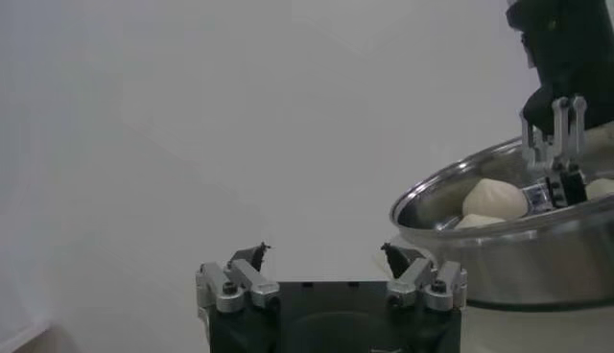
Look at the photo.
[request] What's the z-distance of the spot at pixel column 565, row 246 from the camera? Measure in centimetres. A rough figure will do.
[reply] 22
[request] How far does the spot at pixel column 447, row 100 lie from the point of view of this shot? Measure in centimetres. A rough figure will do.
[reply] 60
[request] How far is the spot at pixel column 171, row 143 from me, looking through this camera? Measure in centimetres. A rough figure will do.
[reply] 58
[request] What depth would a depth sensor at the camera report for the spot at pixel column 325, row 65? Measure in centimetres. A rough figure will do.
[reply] 58
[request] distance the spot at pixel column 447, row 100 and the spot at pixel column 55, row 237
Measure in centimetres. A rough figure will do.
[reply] 78
